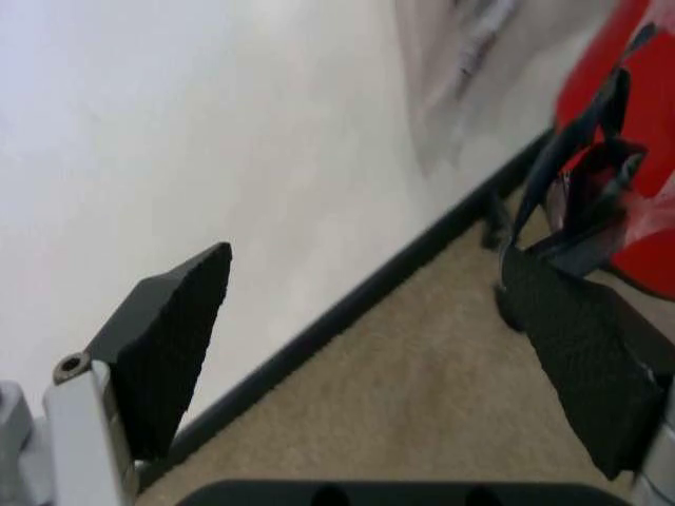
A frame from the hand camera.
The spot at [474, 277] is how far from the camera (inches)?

20.2 inches.

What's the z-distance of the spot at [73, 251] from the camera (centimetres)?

33.1 centimetres.

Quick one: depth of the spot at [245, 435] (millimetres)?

540 millimetres.

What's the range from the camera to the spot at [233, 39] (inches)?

11.7 inches.

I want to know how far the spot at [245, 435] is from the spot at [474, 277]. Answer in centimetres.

40.1 centimetres.

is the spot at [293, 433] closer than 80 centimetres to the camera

Yes.

